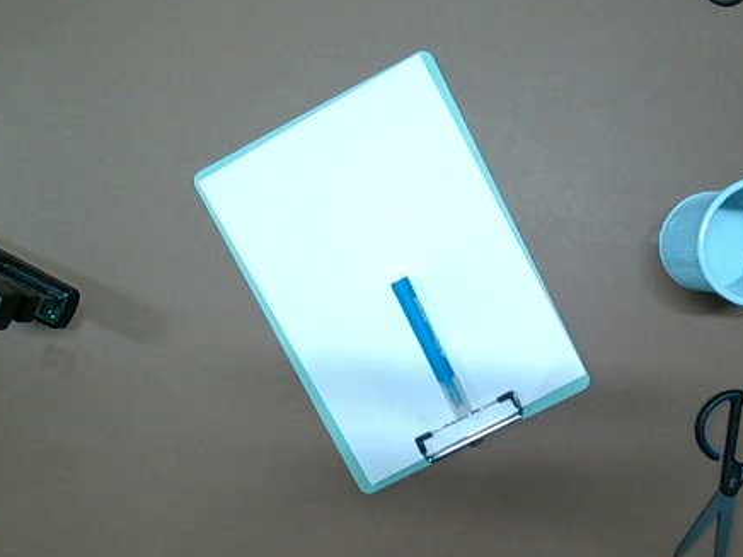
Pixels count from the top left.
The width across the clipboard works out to 22.0 centimeters.
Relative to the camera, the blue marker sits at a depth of 54.4 centimeters.
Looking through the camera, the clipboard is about 54.7 centimeters away.
